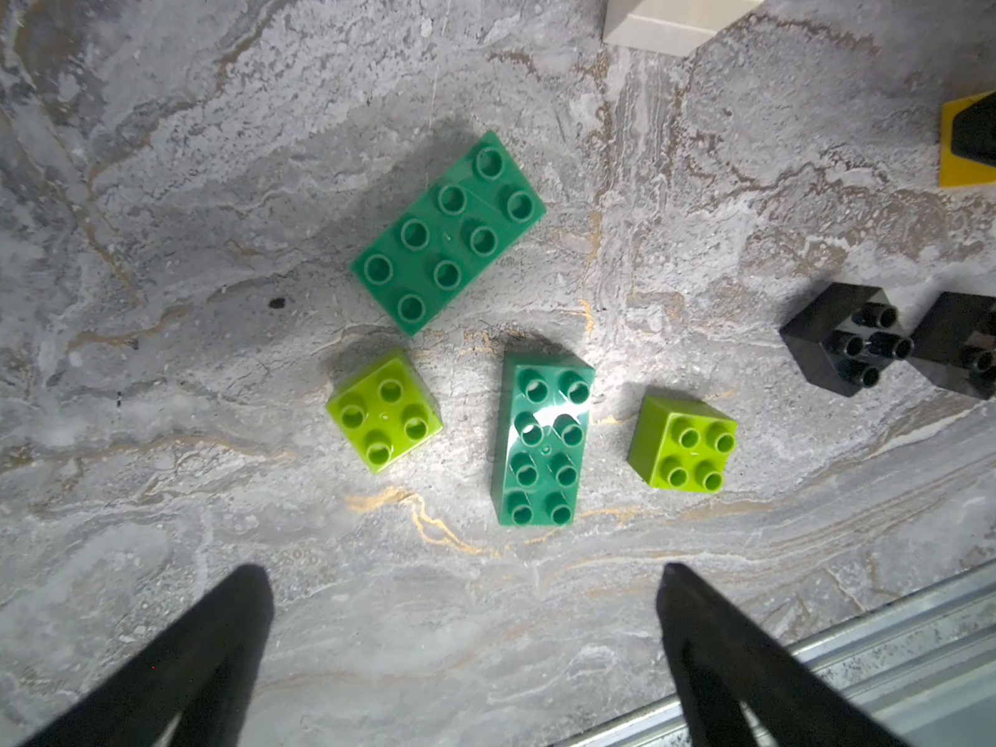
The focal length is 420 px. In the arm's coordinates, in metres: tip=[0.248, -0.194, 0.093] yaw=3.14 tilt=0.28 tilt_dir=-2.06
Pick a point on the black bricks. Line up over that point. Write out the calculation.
Black bricks: at (838, 337)
Spot straight below the gripper: (440, 441)
Error right in the image ≈ 0.156 m
Error up in the image ≈ 0.040 m
Image right, in the arm's axes = (cos(yaw), sin(yaw)) = (cos(3.14), sin(3.14)) = (-1.000, 0.002)
Image up, in the arm's axes = (-sin(yaw), cos(yaw)) = (-0.002, -1.000)
Move = error right × image right + error up × image up = 0.156 × (-1.000, 0.002) + 0.040 × (-0.002, -1.000) = (-0.156, -0.040) m
Goal = tip + move = (0.248, -0.194) + (-0.156, -0.040) = (0.092, -0.234) m
Length of the move = √((-0.156)² + (-0.040)²) = 0.161 m
Lined up to begin with (within 0.02 m)? 0.161 ≥ 0.02, so no
